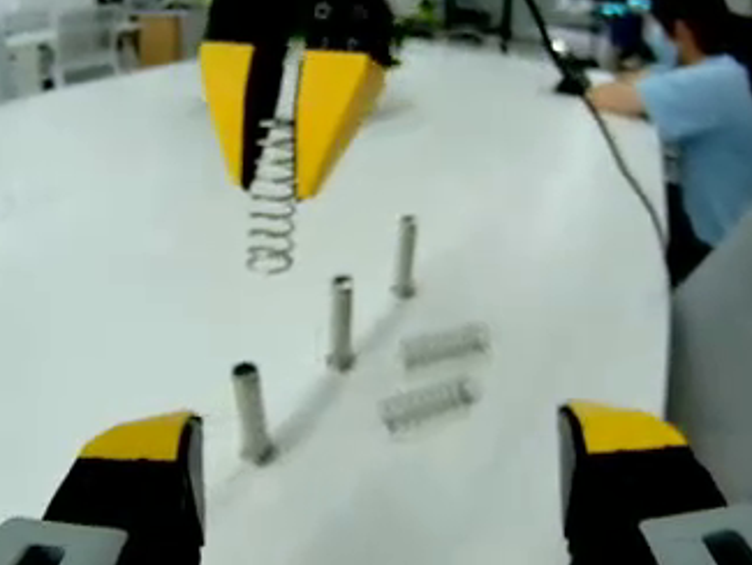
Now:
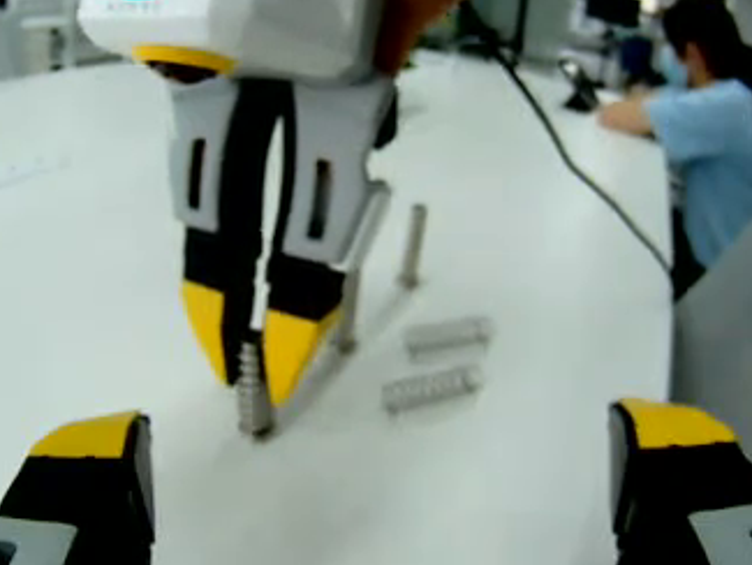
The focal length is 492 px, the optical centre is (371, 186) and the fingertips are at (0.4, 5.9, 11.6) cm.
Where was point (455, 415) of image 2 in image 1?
[452, 427]
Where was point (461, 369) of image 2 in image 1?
[457, 380]
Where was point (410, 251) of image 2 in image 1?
[403, 262]
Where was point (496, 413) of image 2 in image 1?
[493, 422]
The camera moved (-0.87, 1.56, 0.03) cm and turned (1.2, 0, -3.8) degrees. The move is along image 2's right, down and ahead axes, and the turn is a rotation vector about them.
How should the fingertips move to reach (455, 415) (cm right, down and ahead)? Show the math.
Match in image 1: (452, 427)
Lens distortion: too large to triangulate
Depth ≈ 22.7 cm
Right of the camera ≈ 4.2 cm
Down from the camera ≈ 11.6 cm
From the fingertips = (right, down, depth) − fingertips = (4.2, 11.6, 22.7) − (0.4, 5.9, 11.6) = (3.8, 5.7, 11.1) cm
Between the fingers? no
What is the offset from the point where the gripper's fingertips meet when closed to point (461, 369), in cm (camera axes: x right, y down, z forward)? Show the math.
Match in image 1: (457, 380)
Lens distortion: too large to triangulate
Depth ≈ 26.0 cm
Right of the camera ≈ 5.1 cm
Down from the camera ≈ 10.3 cm
From the fingertips = (right, down, depth) − fingertips = (5.1, 10.3, 26.0) − (0.4, 5.9, 11.6) = (4.7, 4.4, 14.4) cm
Between the fingers? no
